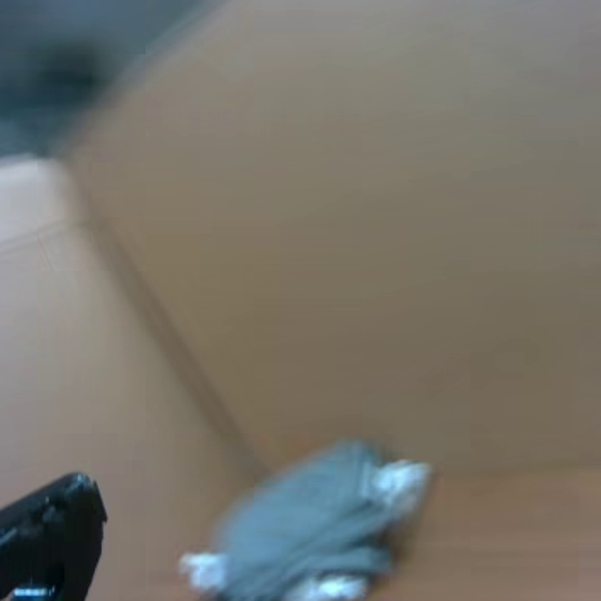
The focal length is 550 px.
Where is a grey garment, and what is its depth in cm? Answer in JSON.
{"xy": [303, 532], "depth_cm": 73.1}
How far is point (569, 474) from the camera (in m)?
0.711
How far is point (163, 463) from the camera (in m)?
1.080
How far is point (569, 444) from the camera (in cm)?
70.8
